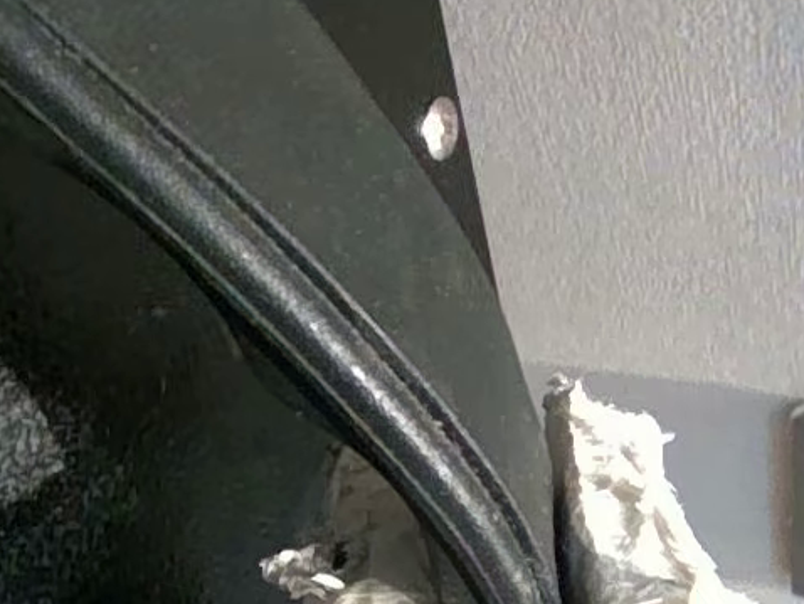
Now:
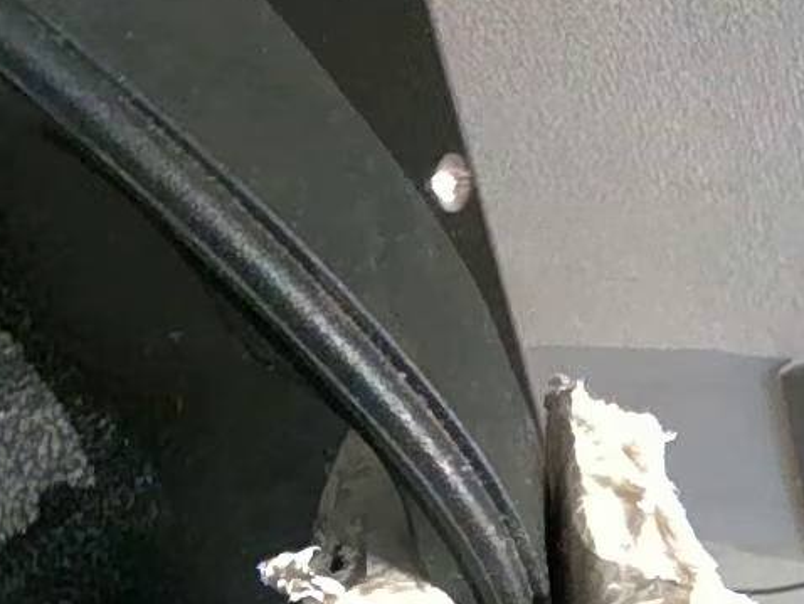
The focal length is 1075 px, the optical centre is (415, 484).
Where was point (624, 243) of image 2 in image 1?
[646, 271]
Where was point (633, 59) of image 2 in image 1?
[695, 81]
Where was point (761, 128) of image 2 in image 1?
out of view
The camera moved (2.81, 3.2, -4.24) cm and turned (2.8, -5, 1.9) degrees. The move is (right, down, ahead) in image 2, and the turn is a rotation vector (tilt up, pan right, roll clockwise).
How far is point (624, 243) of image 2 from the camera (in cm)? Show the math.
Match in image 1: (646, 271)
Lens distortion: small
Without the rotation = (646, 271) rotated by (-2.8, 5, -1.9) degrees = (737, 312)
Disparity in x = 737 − 624 = 113 px
Pixels from centre = 737 − 415 = 322 px
Depth = (focal length × move right − pixels from centre × move ahead) / disparity = (1075 × 2.81 − 322 × (-4.24)) / 113 = (3020.75 − (-1365.28)) / 113 = 4386.03 / 113 = 38.8 cm
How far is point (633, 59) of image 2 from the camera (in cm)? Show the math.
Match in image 1: (695, 81)
Lens distortion: small
Without the rotation = (695, 81) rotated by (-2.8, 5, -1.9) degrees = (779, 120)
Disparity in x = 779 − 633 = 146 px
Pixels from centre = 779 − 415 = 364 px
Depth = (focal length × move right − pixels from centre × move ahead) / disparity = (1075 × 2.81 − 364 × (-4.24)) / 146 = (3020.75 − (-1543.36)) / 146 = 4564.11 / 146 = 31.3 cm
